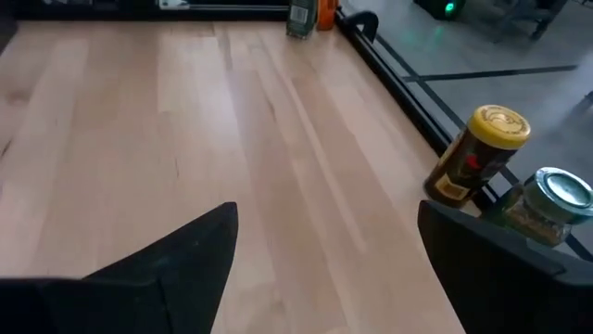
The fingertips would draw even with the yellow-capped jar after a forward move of 16.5 cm.
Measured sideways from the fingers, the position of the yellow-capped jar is 15.7 cm right.
